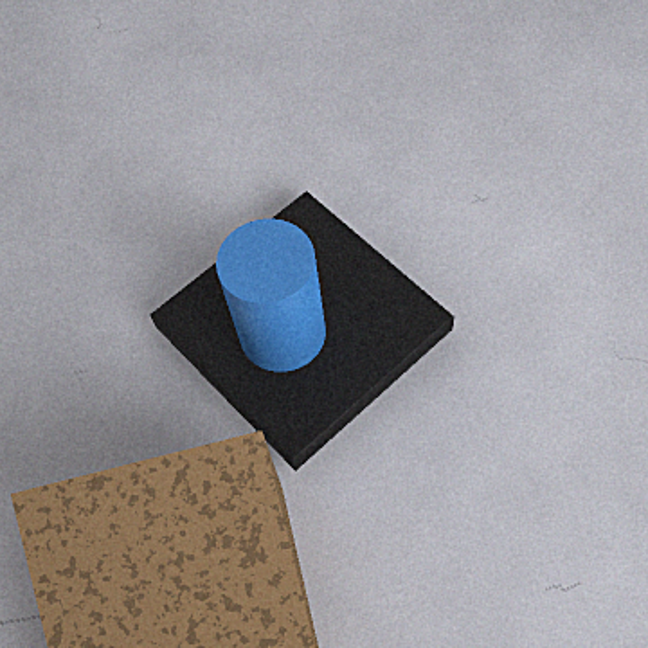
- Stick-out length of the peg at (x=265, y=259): 4.1 cm
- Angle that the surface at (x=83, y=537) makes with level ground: 27 deg
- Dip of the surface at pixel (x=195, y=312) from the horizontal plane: 0 deg
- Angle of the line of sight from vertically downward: 28 deg
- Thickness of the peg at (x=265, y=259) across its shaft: 2.6 cm
